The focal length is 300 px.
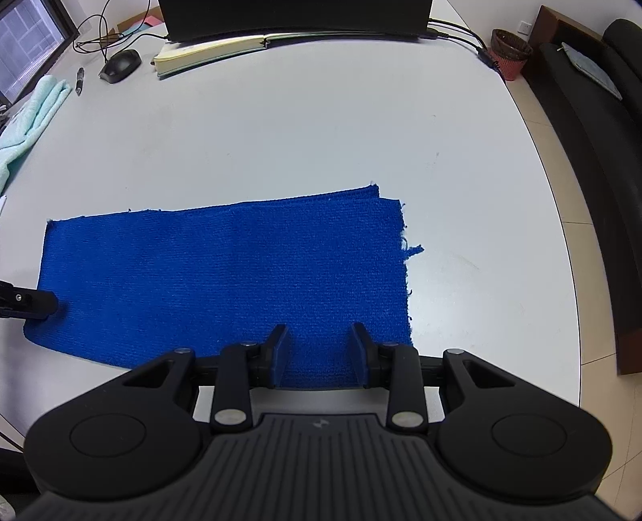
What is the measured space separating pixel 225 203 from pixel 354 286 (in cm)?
11.4

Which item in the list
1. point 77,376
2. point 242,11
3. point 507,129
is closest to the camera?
point 77,376

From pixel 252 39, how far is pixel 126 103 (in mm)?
181

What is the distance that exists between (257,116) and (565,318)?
0.305 m

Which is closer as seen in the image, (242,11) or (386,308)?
(386,308)

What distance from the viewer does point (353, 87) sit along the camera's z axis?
0.826ft

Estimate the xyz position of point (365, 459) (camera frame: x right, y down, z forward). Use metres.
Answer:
(0.009, 0.036, 0.045)

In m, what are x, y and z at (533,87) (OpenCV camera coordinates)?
(1.283, -1.024, 1.216)

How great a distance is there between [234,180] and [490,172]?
0.672 feet

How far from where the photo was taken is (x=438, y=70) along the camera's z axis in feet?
0.845

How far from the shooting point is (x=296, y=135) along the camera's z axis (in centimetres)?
23.5

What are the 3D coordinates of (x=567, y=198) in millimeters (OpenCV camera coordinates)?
(1144, -278, 1005)

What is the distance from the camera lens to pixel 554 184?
1035 mm

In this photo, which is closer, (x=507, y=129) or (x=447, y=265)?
(x=447, y=265)

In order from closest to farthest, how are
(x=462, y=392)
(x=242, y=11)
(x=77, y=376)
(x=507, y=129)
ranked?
(x=462, y=392) < (x=77, y=376) < (x=507, y=129) < (x=242, y=11)

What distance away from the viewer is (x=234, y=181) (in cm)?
22.4

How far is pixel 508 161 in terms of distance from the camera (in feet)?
0.689

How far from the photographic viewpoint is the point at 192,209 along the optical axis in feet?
0.717

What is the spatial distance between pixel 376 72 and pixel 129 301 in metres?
0.307

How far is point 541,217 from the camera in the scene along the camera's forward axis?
190 millimetres

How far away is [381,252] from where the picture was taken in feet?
0.629

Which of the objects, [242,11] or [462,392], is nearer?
[462,392]

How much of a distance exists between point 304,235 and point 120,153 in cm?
23.0
